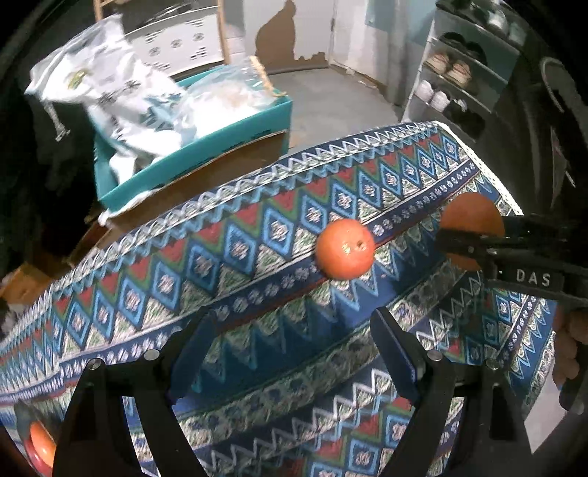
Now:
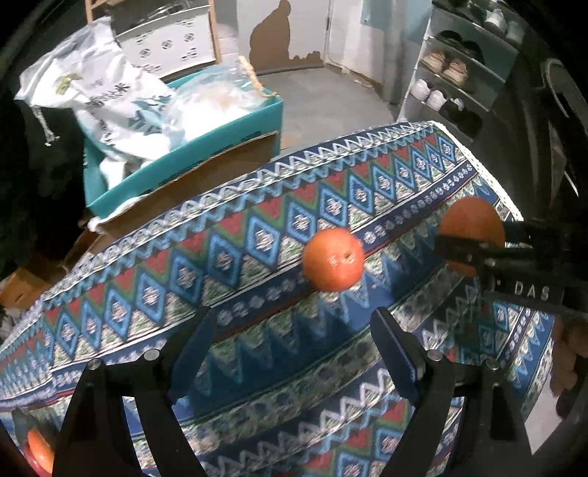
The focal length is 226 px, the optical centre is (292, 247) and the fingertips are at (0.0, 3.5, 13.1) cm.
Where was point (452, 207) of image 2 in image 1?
[455, 203]
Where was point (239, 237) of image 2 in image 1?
[255, 228]
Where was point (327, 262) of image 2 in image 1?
[341, 250]
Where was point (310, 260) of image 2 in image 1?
[323, 250]
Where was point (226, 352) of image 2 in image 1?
[241, 338]
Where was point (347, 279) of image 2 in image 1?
[359, 267]
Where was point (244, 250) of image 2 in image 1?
[260, 239]
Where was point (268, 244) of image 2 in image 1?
[283, 234]
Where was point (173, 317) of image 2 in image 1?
[189, 305]
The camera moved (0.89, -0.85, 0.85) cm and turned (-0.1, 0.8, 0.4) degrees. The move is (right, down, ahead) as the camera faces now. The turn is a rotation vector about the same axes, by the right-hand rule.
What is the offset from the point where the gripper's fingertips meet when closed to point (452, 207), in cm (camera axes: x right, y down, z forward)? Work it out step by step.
In image 1: (455, 203)
Lens distortion: too large to triangulate
Depth by eye ≈ 14.2 cm
Right of the camera ≈ 12.5 cm
Down from the camera ≈ -3.2 cm
Offset = (right, down, depth) - fingertips = (12.5, -3.2, 14.2) - (0.0, 3.5, 13.1) = (12.5, -6.7, 1.1) cm
Between the fingers? no
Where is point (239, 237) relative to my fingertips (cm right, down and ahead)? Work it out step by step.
In image 1: (255, 228)
Lens distortion: small
Corrected for the turn = (255, 228) rotated by (0.1, -0.8, -0.4) degrees = (252, 228)
Parallax in x = 252 - 239 = 13 px
Pixels from centre = 252 - 292 = -40 px
Depth = (focal length * move right - pixels from centre * move ahead) / parallax = (226 * 0.89 - (-40) * 0.85) / 13 = (201.14 - (-34)) / 13 = 235.14 / 13 = 18.1 cm
Right of the camera = (x - centre x) * depth / focal length = (239 - 292) * 18.1 / 226 = -4.2 cm
Down from the camera = (y - centre y) * depth / focal length = (237 - 247) * 18.1 / 226 = -0.8 cm
Offset = (right, down, depth) - fingertips = (-4.2, -0.8, 18.1) - (0.0, 3.5, 13.1) = (-4.2, -4.3, 5.0) cm
Between the fingers? no
